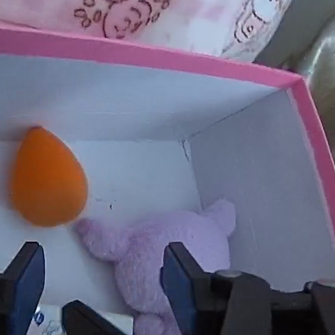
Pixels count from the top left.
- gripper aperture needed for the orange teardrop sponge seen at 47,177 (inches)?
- 1.8 inches
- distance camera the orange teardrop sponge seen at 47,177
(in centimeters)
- 23.7 centimeters
